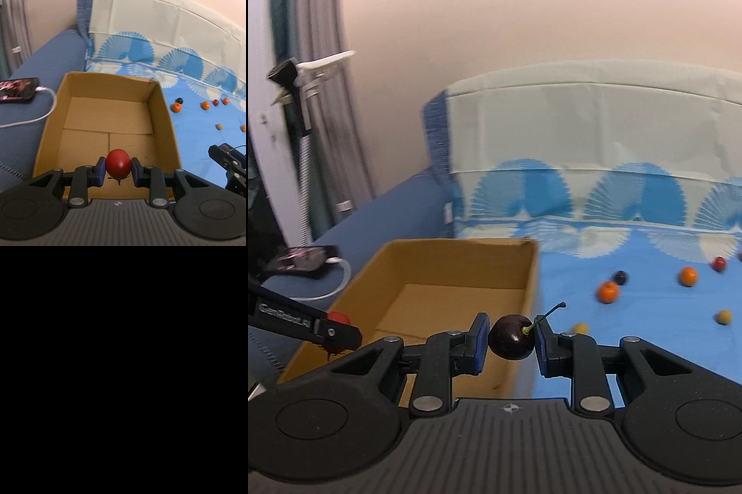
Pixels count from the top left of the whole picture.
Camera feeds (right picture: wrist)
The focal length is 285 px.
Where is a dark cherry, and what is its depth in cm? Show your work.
Position in the image: (511, 337)
Edge pixels: (511, 314), (511, 360)
Size in pixels = 360 − 314 = 46 px
Actual size ≈ 2.3 cm
Distance = focal length × actual size / size in pixels = 285 × 2.3 / 46 = 14.2 cm
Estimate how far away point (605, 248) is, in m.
0.62
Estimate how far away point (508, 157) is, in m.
0.69
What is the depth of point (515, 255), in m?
0.47
